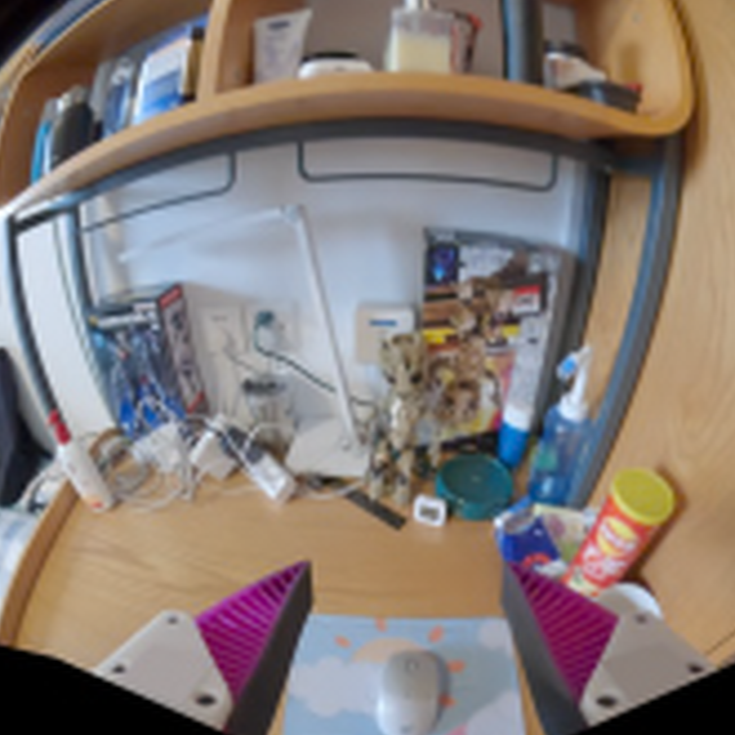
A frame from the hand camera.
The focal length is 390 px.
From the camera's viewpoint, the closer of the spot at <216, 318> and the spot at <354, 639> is the spot at <354, 639>.
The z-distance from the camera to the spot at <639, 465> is 0.379 m.
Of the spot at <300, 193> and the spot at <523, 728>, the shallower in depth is the spot at <523, 728>.
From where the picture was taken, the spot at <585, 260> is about 0.490 m away.
